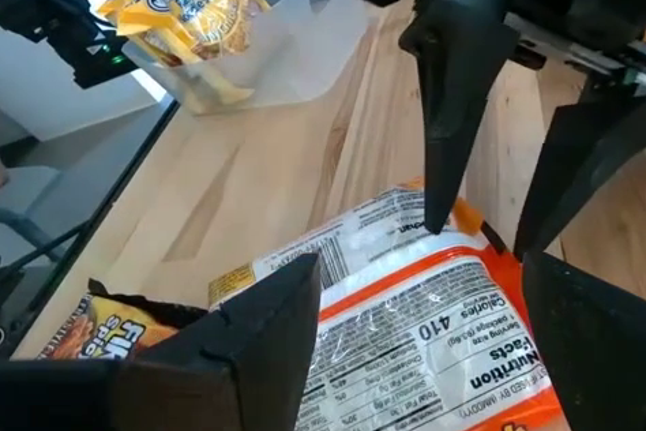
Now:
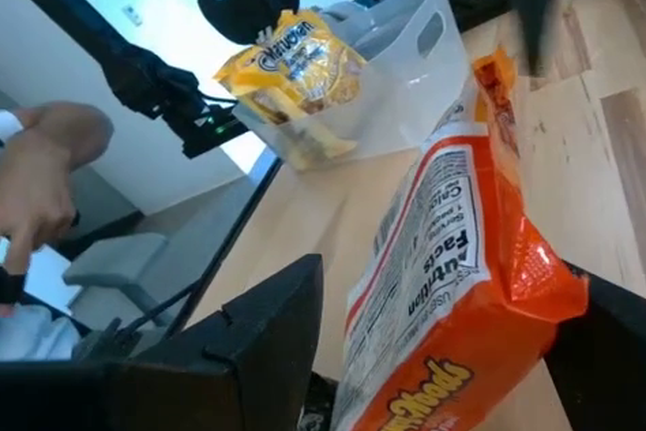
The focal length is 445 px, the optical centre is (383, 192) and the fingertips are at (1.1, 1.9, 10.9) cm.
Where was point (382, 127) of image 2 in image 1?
[278, 77]
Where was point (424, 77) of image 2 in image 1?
[319, 32]
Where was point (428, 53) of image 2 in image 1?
[321, 10]
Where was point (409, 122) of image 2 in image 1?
[303, 75]
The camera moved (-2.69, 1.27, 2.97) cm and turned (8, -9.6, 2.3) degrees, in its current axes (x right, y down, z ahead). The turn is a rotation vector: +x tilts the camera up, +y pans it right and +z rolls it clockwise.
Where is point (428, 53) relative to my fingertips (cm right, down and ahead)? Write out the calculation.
In image 1: (321, 10)
Lens distortion: small
With the camera's turn undone = (321, 10) rotated by (-8, 9.6, -2.3) degrees = (391, 82)
Parallax in x = 391 - 428 = -37 px
Pixels from centre = 391 - 383 = 8 px
Depth = (focal length × move right - pixels from centre × move ahead) / parallax = (445 × (-2.69) - 8 × 2.97) / (-37) = (-1197.05 - 23.76) / (-37) = -1220.81 / (-37) = 33.0 cm
Right of the camera = (x - centre x) × depth / focal length = (428 - 383) × 33.0 / 445 = 3.3 cm
Down from the camera = (y - centre y) × depth / focal length = (53 - 192) × 33.0 / 445 = -10.3 cm
From the fingertips = (right, down, depth) - fingertips = (3.3, -10.3, 33.0) - (1.1, 1.9, 10.9) = (2.2, -12.2, 22.1) cm
Between the fingers? no
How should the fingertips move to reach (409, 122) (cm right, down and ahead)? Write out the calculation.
In image 1: (303, 75)
Lens distortion: small
With the camera's turn undone = (303, 75) rotated by (-8, 9.6, -2.3) degrees = (376, 143)
Parallax in x = 376 - 409 = -33 px
Pixels from centre = 376 - 383 = -7 px
Depth = (focal length × move right - pixels from centre × move ahead) / parallax = (445 × (-2.69) - (-7) × 2.97) / (-33) = (-1197.05 - (-20.79)) / (-33) = -1176.26 / (-33) = 35.6 cm
Right of the camera = (x - centre x) × depth / focal length = (409 - 383) × 35.6 / 445 = 2.1 cm
Down from the camera = (y - centre y) × depth / focal length = (122 - 192) × 35.6 / 445 = -5.6 cm
From the fingertips = (right, down, depth) - fingertips = (2.1, -5.6, 35.6) - (1.1, 1.9, 10.9) = (1.0, -7.5, 24.7) cm
Between the fingers? no
